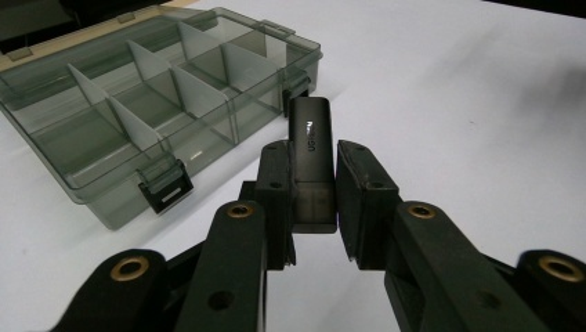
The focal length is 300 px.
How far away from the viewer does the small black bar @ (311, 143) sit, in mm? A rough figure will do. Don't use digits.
One hundred three millimetres.
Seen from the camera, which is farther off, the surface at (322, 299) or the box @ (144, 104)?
The box @ (144, 104).
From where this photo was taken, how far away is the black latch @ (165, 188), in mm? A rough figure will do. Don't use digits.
One hundred seventy-three millimetres.
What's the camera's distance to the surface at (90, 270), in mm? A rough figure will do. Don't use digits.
One hundred fifty-seven millimetres.
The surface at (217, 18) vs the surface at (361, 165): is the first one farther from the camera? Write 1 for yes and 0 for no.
1
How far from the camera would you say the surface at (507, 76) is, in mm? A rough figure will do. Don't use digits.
Two hundred eighty-three millimetres.
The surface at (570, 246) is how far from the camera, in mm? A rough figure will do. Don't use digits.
One hundred sixty-five millimetres.
